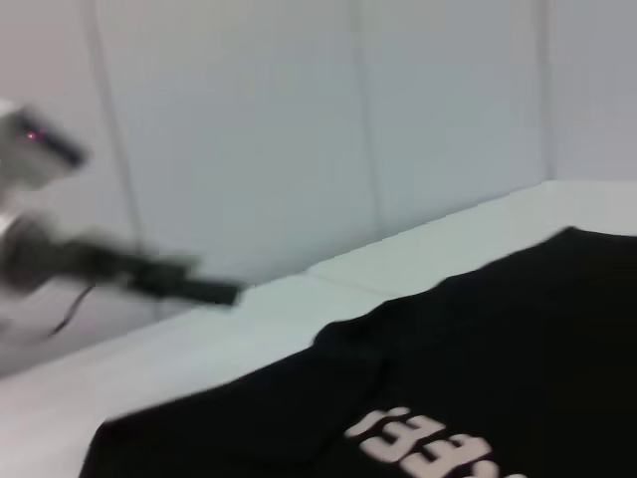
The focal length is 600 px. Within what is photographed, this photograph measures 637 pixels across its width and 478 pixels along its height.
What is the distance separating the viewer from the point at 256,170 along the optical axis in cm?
90.8

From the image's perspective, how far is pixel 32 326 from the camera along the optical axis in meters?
0.792

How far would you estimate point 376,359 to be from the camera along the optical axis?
0.539 m

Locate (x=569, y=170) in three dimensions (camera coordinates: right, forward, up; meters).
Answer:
(0.462, 1.145, 0.132)

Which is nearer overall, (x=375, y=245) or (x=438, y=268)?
(x=438, y=268)

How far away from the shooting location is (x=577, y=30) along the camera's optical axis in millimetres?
1048

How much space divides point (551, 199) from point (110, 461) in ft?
2.752

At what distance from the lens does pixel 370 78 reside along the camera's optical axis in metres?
0.970

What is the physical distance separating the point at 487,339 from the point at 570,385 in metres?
0.111

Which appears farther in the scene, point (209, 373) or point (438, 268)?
point (438, 268)

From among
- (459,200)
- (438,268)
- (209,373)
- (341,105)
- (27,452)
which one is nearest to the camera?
(27,452)

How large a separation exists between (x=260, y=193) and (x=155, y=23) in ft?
0.899

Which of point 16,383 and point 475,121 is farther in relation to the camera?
point 475,121

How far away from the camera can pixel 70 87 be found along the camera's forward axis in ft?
2.537

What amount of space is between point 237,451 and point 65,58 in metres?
0.563

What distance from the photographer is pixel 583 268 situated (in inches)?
27.06

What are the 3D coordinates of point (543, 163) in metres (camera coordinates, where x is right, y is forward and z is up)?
(0.427, 1.179, 0.149)

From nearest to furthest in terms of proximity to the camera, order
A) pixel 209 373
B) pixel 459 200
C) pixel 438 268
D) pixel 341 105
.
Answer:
pixel 209 373 → pixel 438 268 → pixel 341 105 → pixel 459 200

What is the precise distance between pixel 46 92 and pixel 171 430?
48.9 centimetres

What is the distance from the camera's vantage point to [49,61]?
75.8cm

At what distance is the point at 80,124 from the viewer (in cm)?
78.6

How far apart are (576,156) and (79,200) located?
0.859 meters

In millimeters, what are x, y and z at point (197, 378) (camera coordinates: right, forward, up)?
(-126, 604, -138)
